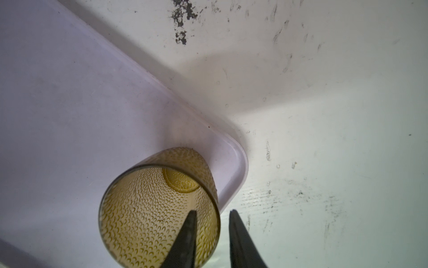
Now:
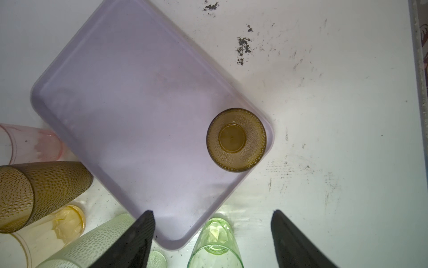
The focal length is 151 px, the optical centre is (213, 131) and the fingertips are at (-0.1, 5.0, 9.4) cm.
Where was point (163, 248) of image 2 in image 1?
out of view
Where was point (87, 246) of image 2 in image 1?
out of view
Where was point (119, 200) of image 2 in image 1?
out of view
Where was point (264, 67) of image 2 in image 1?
[223, 43]
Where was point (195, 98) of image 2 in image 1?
[113, 112]
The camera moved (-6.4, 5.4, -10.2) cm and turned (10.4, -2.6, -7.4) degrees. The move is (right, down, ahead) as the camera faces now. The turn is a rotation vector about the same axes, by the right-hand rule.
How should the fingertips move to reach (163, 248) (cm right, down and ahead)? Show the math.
In image 1: out of view, so can't triangulate
Estimated depth ≈ 25.3 cm
Right of the camera ≈ -8.4 cm
Down from the camera ≈ 18.4 cm
Offset = (right, down, depth) − fingertips = (-8.4, 18.4, 25.3) − (-0.1, 5.0, 9.4) = (-8.3, 13.4, 15.9) cm
Between the fingers? no
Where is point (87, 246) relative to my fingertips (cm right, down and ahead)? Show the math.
In image 1: out of view, so can't triangulate
Estimated depth ≈ 18.2 cm
Right of the camera ≈ -15.3 cm
Down from the camera ≈ 13.0 cm
Offset = (right, down, depth) − fingertips = (-15.3, 13.0, 18.2) − (-0.1, 5.0, 9.4) = (-15.2, 8.0, 8.8) cm
Between the fingers? no
